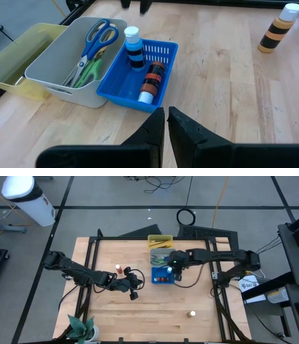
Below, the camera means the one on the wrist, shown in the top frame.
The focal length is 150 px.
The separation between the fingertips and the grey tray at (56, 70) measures 0.306 m.
